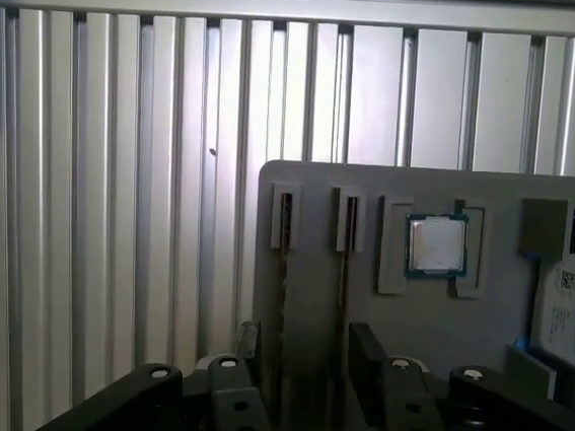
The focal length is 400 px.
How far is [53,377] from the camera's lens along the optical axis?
0.248m

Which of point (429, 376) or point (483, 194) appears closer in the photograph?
point (429, 376)

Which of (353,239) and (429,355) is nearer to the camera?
(353,239)

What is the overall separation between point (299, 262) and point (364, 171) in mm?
67

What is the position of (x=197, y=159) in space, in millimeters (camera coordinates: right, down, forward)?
(-55, -34, 245)

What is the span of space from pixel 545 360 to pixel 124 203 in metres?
0.267

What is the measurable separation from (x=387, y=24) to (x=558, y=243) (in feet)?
0.518

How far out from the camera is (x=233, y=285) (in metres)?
0.250

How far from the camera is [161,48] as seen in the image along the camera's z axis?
0.240m

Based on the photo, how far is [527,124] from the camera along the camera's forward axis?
0.832 feet

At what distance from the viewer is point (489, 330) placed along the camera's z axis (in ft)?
0.820

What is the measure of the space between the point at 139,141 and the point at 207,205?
5.7 centimetres

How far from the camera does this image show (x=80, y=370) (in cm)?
24.9

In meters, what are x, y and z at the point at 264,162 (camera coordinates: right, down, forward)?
(-0.014, -0.032, 0.246)

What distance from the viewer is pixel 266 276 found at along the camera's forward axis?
243 mm

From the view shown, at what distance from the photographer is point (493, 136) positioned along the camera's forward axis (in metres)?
0.251

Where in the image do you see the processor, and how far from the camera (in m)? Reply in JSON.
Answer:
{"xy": [437, 246], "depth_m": 0.234}

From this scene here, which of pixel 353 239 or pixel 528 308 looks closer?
pixel 353 239
